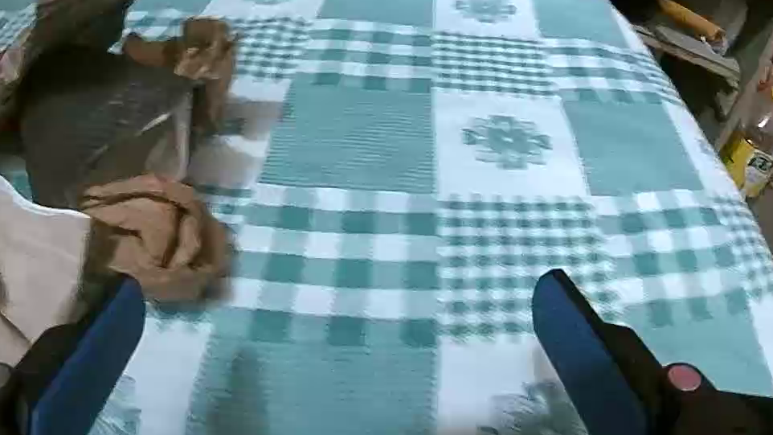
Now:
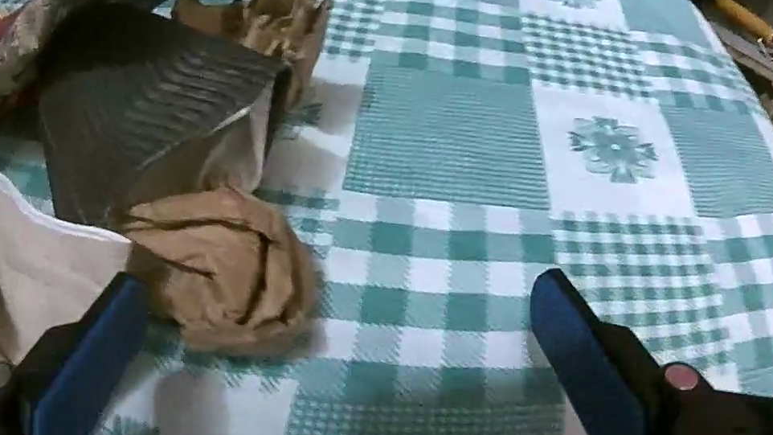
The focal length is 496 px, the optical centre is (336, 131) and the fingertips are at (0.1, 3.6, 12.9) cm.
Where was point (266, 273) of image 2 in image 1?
[180, 234]
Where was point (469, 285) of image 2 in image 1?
[357, 253]
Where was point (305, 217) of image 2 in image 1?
[224, 203]
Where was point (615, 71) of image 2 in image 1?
[519, 75]
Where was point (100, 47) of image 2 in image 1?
[66, 77]
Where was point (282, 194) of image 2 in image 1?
[206, 186]
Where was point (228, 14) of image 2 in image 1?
[168, 49]
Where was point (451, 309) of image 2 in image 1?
[340, 271]
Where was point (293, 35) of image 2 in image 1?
[211, 62]
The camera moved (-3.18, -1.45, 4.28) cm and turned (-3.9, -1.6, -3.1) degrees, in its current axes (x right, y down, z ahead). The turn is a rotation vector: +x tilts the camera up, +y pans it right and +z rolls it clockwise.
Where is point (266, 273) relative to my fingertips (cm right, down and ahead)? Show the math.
Match in image 1: (180, 234)
Lens distortion: small
Without the rotation = (180, 234) rotated by (3.9, 1.6, 3.1) degrees = (192, 191)
Shift in y = 191 - 273 = -82 px
Pixels from centre = 191 - 131 = 60 px
Depth = (focal length · move down - pixels from centre · move ahead) / shift = (496 · (-1.45) - 60 · 4.28) / (-82) = (-719.2 - 256.8) / (-82) = -976 / (-82) = 11.9 cm
Right of the camera = (x - centre x) · depth / focal length = (266 - 336) · 11.9 / 496 = -1.7 cm
Down from the camera = (y - centre y) · depth / focal length = (273 - 131) · 11.9 / 496 = 3.4 cm
From the fingertips = (right, down, depth) - fingertips = (-1.7, 3.4, 11.9) - (0.1, 3.6, 12.9) = (-1.8, -0.2, -1.0) cm
If I closed now, would that point be between the fingertips? yes
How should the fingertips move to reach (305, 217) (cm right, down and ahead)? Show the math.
Match in image 1: (224, 203)
Lens distortion: small
Without the rotation = (224, 203) rotated by (3.9, 1.6, 3.1) degrees = (236, 163)
Shift in x = 236 - 305 = -69 px
Pixels from centre = 236 - 336 = -100 px
Depth = (focal length · move right - pixels from centre · move ahead) / shift = (496 · (-3.18) - (-100) · 4.28) / (-69) = (-1577.28 - (-428)) / (-69) = -1149.28 / (-69) = 16.7 cm
Right of the camera = (x - centre x) · depth / focal length = (305 - 336) · 16.7 / 496 = -1.0 cm
Down from the camera = (y - centre y) · depth / focal length = (217 - 131) · 16.7 / 496 = 2.9 cm
From the fingertips = (right, down, depth) - fingertips = (-1.0, 2.9, 16.7) - (0.1, 3.6, 12.9) = (-1.1, -0.7, 3.8) cm
If I closed now, would that point be between the fingertips? no
